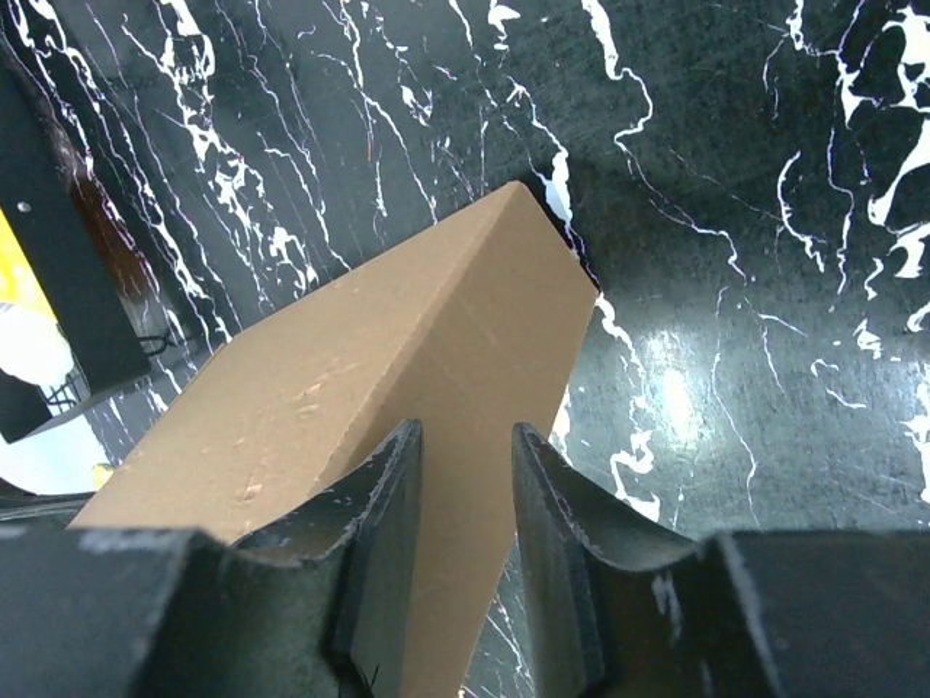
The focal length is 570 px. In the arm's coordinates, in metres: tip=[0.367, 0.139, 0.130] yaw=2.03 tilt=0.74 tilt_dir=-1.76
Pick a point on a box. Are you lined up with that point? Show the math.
Box: pixel (454, 333)
Going straight down, the gripper lands at: (632, 301)
Offset right in the picture ≈ -0.023 m
Offset up in the picture ≈ 0.012 m, after correcting for the viewing angle (in raw pixels, the point is below the landing spot)
Picture right, in the arm's axes = (cos(yaw), sin(yaw)) = (cos(2.03), sin(2.03)) = (-0.443, 0.896)
Picture up, in the arm's axes = (-sin(yaw), cos(yaw)) = (-0.896, -0.443)
Move = offset right × picture right + offset up × picture up = -0.023 × (-0.443, 0.896) + 0.012 × (-0.896, -0.443) = (-0.001, -0.026) m
Target = tip + move = (0.367, 0.139) + (-0.001, -0.026) = (0.366, 0.113) m
Distance to move = √((-0.001)² + (-0.026)²) = 0.026 m
Lined up (within 0.02 m)? 0.026 ≥ 0.02, so no
